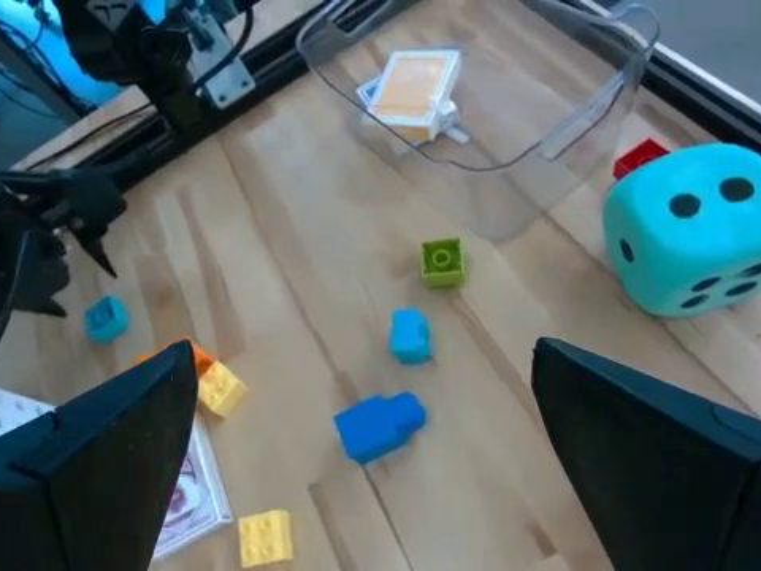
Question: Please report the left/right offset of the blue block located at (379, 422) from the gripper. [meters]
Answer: Approximately 0.024 m right.

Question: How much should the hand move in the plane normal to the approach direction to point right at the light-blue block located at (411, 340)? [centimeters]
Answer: Aligning the claw with the light-blue block located at (411, 340) in the end effector's frame takes 4.8 cm right and 11.3 cm down.

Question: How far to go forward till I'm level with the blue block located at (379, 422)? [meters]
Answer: The blue block located at (379, 422) is 0.200 m ahead.

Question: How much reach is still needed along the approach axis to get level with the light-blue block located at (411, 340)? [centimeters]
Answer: 23.7 cm or so.

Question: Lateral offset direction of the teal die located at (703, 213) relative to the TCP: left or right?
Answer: Right, that's it.

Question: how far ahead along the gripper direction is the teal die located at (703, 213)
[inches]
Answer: 7.6 in ahead.

